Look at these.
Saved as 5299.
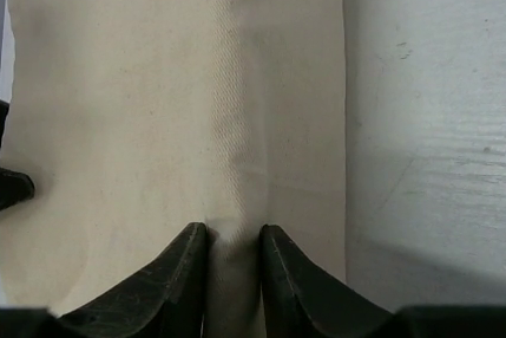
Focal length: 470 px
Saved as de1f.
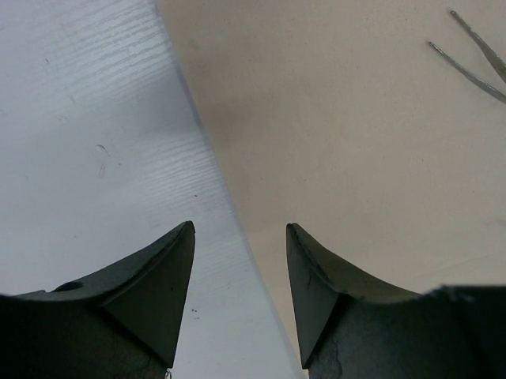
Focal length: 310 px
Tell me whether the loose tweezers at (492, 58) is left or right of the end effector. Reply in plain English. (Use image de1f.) right
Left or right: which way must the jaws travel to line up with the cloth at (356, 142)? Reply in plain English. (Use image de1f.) Pretty sure it's right.
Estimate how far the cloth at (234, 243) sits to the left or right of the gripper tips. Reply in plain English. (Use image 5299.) Roughly 3 mm right for the cloth at (234, 243).
